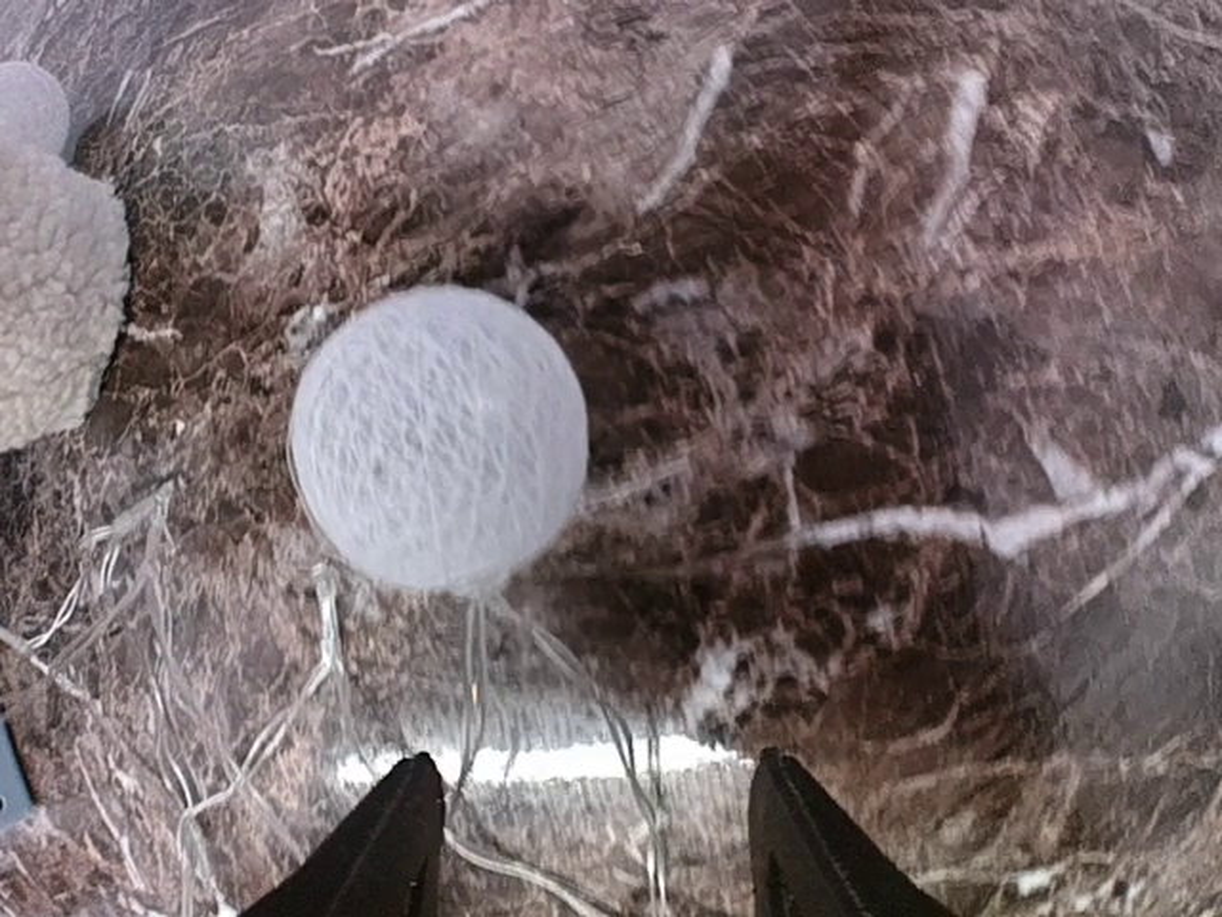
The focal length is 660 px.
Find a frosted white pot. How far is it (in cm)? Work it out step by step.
Pixel: (440, 428)
Endpoints: (438, 287), (438, 589)
Apparent size = 589 - 287 = 302 px
Actual size ~ 4.8 cm
Distance from the camera = focal length * actual size / apparent size = 660 * 4.8 / 302 = 10.5 cm
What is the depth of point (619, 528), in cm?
12.8
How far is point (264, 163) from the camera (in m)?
0.15
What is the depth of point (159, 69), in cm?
16.5
